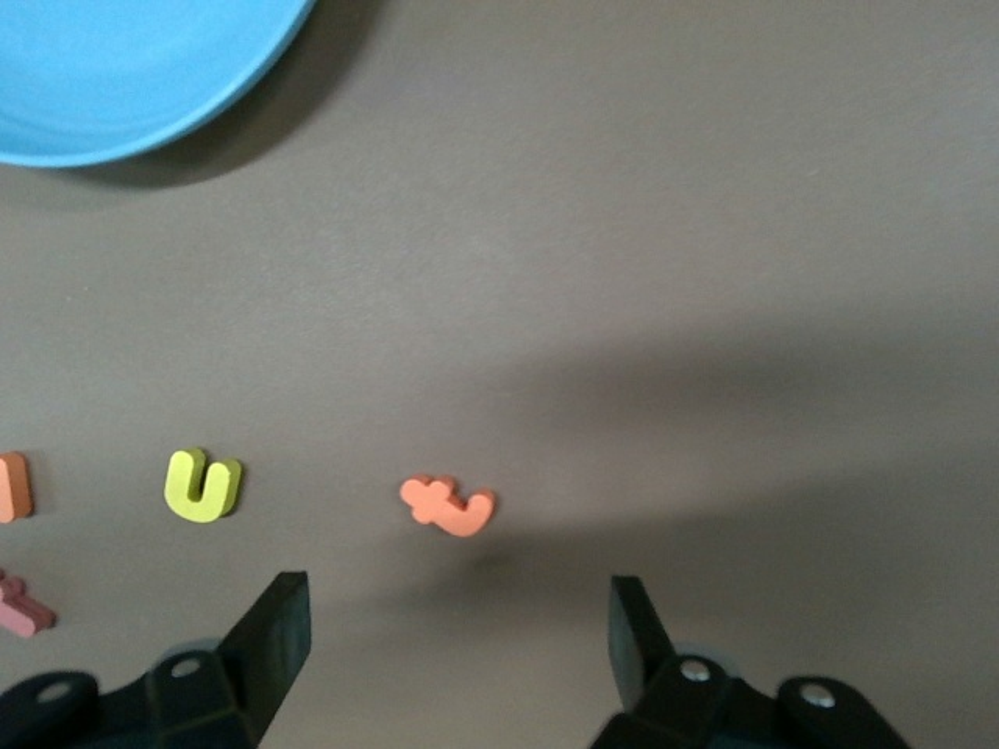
need to line up on the blue plate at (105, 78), how much each way Answer: 0.125 m to the left, 0.156 m up
Moving forward 0.03 m along where it's aimed, does the hand stay short of the blue plate? Answer: yes
